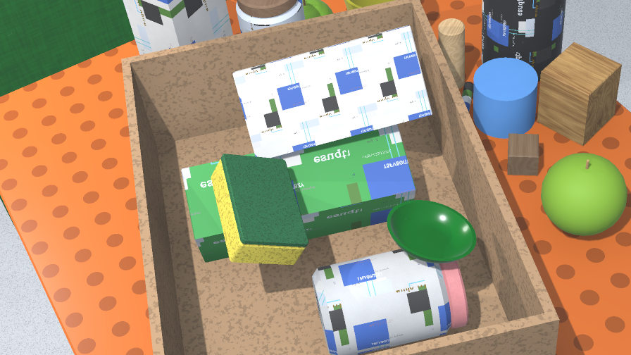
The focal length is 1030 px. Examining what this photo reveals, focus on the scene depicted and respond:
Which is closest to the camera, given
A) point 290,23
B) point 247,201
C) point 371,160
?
point 247,201

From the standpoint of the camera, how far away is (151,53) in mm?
1015

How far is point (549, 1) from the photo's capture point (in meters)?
1.017

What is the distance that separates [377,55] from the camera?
923 mm

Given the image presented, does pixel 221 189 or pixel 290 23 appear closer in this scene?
pixel 221 189

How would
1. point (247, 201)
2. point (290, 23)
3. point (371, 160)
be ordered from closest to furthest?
point (247, 201) < point (371, 160) < point (290, 23)

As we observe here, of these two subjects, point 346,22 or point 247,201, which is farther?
point 346,22

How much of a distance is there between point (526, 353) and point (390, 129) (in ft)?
0.846

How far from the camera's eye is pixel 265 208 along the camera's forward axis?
0.865 meters

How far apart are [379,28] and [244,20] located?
137 mm

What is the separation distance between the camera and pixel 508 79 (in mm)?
1033

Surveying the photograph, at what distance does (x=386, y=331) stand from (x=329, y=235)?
162mm

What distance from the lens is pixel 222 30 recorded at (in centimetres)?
107.2

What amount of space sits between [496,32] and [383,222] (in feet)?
0.774

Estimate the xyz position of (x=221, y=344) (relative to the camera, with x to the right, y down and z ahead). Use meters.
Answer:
(-0.084, 0.149, 0.919)

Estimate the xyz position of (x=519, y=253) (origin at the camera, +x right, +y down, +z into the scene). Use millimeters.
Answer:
(159, 60, 806)

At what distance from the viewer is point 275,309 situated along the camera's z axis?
0.938 m

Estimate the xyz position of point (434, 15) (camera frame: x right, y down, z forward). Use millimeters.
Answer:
(137, -187, 1193)

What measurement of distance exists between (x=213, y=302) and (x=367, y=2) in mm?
411

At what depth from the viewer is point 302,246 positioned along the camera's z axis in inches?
33.87

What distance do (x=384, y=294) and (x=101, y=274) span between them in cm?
30.0

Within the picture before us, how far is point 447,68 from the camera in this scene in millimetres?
955

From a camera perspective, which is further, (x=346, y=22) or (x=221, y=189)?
(x=346, y=22)
